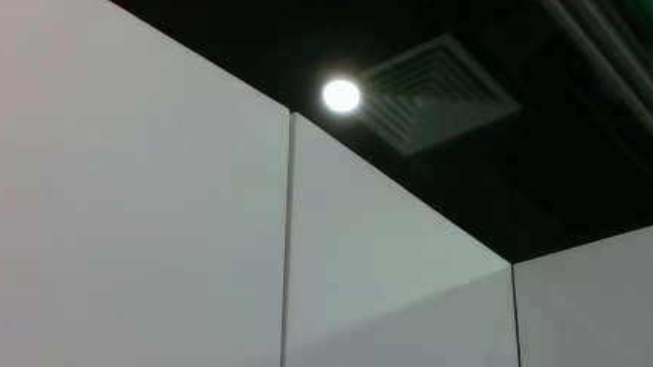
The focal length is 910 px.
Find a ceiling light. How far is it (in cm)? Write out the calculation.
Location: (339, 93)
Endpoints: (321, 96), (360, 96)
Size in the image = 360 − 321 = 39 px
Actual size ≈ 15.3 cm
Depth = focal length × actual size ÷ size in the image = 910 × 15.3 ÷ 39 = 357.0 cm
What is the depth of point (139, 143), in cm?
67.3
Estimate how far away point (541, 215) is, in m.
4.68
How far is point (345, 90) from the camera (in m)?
3.47
